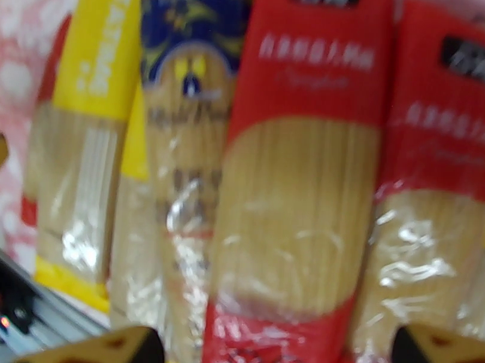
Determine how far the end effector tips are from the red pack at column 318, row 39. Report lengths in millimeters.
Distance is 165 mm.
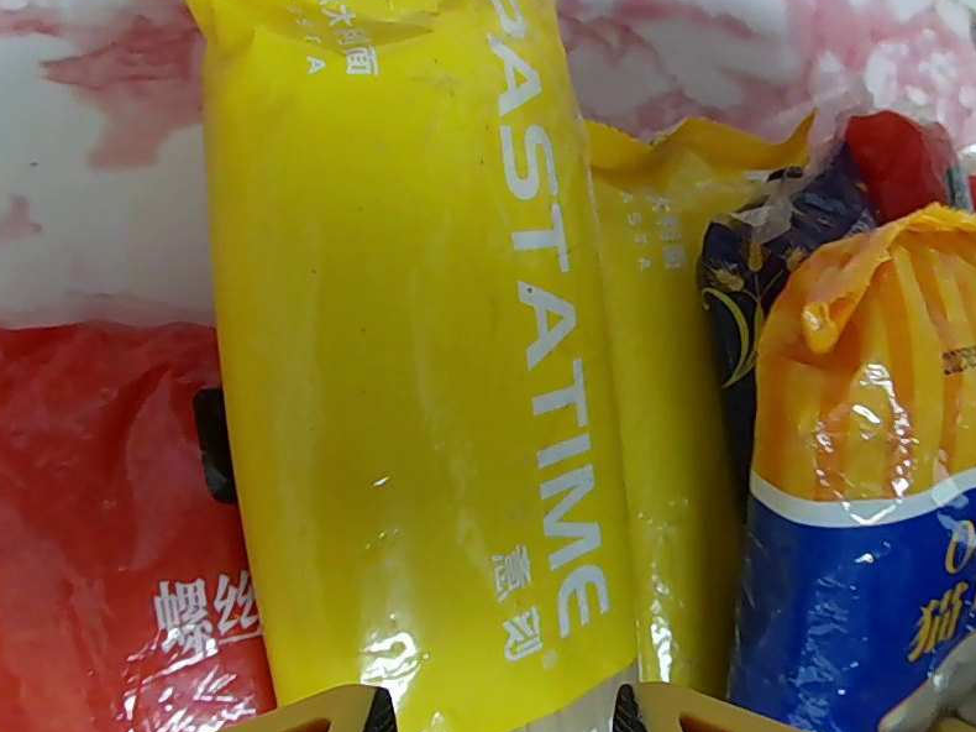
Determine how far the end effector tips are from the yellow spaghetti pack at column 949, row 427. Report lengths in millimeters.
Distance is 100 mm.
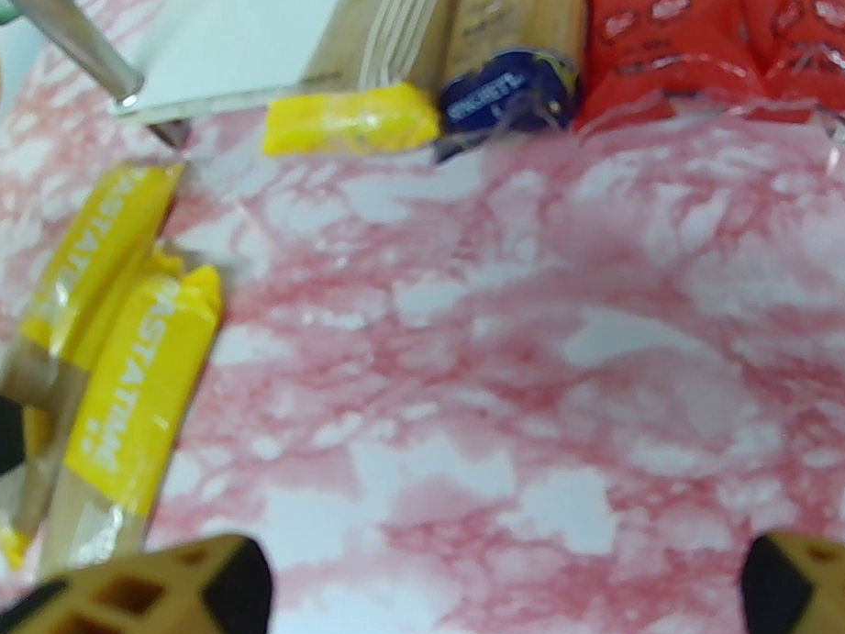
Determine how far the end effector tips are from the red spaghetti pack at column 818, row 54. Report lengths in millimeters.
Distance is 221 mm.
